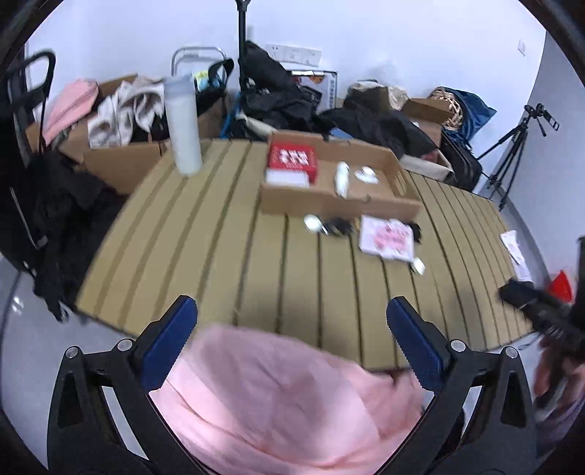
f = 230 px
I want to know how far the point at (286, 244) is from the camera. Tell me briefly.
The camera is separated from the point at (286, 244) by 37.4 cm.
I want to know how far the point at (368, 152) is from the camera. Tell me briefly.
The camera is separated from the point at (368, 152) by 52.2 cm.
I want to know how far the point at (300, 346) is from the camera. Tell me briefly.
The camera is separated from the point at (300, 346) by 24.5 cm.
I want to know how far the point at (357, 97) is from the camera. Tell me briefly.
The camera is separated from the point at (357, 97) by 79.5 cm.
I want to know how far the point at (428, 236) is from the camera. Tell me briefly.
The camera is separated from the point at (428, 236) by 43.6 cm.
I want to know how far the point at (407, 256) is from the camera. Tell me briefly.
The camera is separated from the point at (407, 256) by 35.9 cm.
